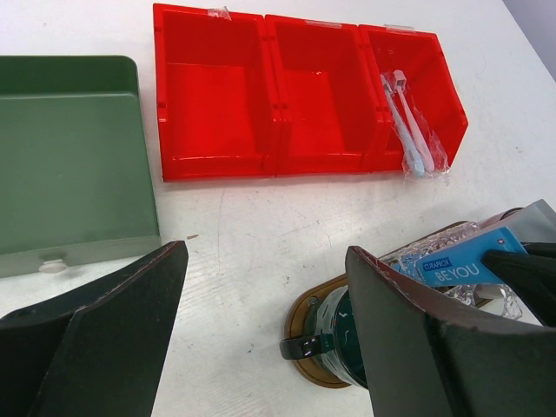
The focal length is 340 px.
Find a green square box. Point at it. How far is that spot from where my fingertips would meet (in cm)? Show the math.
Where the fingertips would meet: pixel (264, 251), depth ≈ 14.9 cm
Green square box: pixel (78, 206), depth ≈ 34.3 cm
Ahead = object depth - fingertip depth = 34.3 - 14.9 = 19.4 cm
Right of the fingertips ≈ -19.5 cm
Down from the fingertips ≈ -2.3 cm
Total distance = sqrt(ahead^2 + right^2 + down^2) = sqrt(19.4^2 + (-19.5)^2 + (-2.3)^2) = 27.6 cm
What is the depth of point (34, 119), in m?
0.358
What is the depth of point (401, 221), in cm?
44.1
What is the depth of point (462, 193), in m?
0.482
